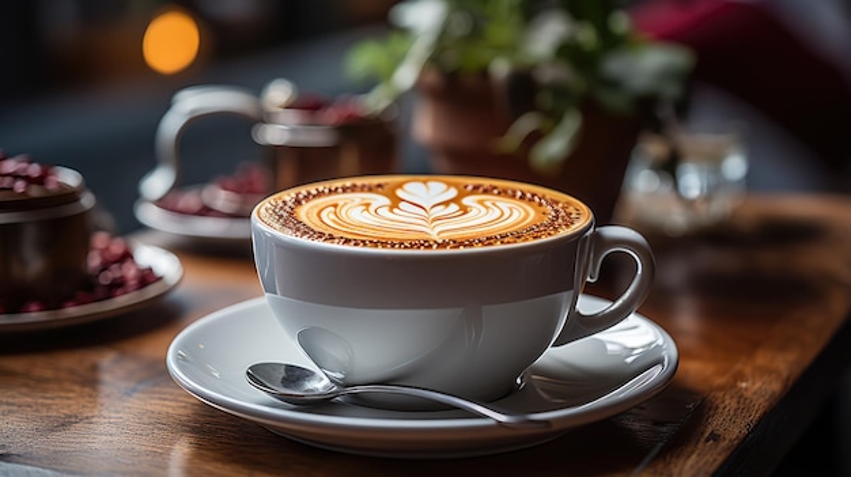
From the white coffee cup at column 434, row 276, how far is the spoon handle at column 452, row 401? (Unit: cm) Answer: about 3.9 centimeters
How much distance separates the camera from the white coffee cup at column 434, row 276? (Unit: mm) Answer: about 517 millimeters
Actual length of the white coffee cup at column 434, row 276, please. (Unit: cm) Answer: about 12.5 centimeters
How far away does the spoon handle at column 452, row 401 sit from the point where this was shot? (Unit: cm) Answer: about 51.2 centimeters
